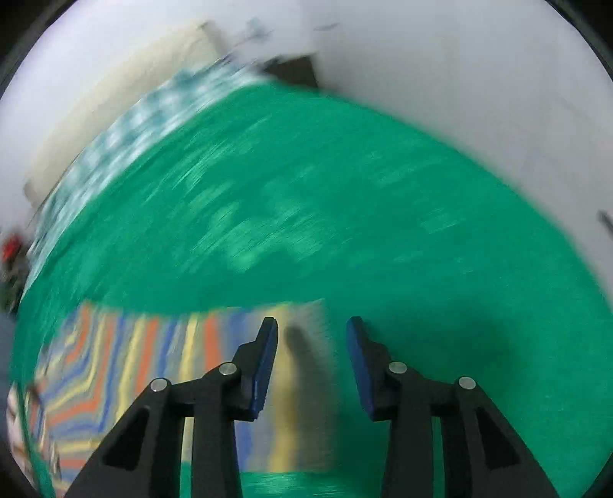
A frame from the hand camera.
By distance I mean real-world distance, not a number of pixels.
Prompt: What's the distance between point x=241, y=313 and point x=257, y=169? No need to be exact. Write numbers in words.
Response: Seven inches

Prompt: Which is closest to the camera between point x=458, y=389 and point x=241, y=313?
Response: Point x=458, y=389

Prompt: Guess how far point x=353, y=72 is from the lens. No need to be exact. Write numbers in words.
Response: Thirty-seven inches

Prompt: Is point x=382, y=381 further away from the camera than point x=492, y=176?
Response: Nope

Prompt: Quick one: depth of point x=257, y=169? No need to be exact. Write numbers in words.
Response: Ten inches

